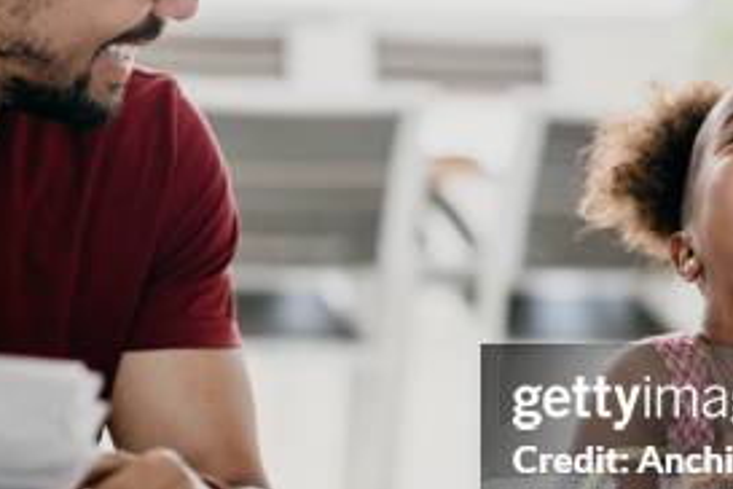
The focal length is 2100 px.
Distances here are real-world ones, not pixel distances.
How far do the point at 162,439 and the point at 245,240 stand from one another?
222cm

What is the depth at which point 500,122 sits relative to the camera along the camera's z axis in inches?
244

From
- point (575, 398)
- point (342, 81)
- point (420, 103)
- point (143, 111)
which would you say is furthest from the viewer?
point (342, 81)

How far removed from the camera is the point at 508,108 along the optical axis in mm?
6073

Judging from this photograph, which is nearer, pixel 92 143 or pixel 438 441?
pixel 92 143

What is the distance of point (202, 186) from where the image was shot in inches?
71.5

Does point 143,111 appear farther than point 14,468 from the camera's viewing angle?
Yes

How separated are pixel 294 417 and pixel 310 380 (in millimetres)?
409

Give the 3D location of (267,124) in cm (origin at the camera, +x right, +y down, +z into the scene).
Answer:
(-18, -22, 382)

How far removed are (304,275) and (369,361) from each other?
0.27 m

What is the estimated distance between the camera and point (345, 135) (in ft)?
12.7

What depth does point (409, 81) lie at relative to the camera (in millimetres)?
5752

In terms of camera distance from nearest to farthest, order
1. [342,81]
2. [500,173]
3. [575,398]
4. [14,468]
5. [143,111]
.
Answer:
[14,468]
[575,398]
[143,111]
[500,173]
[342,81]

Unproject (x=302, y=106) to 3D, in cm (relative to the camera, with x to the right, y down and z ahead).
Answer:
(-12, -25, 381)

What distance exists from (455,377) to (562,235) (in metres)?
1.48

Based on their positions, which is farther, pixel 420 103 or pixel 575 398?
pixel 420 103

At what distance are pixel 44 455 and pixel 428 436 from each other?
3.85 meters

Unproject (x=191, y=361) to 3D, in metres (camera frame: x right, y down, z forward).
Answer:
(-0.15, 0.10, 1.76)

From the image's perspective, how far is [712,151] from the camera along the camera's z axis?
65.7 inches

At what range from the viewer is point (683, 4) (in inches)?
253

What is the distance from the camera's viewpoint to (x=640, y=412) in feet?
5.19

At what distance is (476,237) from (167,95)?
8.98ft

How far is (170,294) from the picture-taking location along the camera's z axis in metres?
1.78
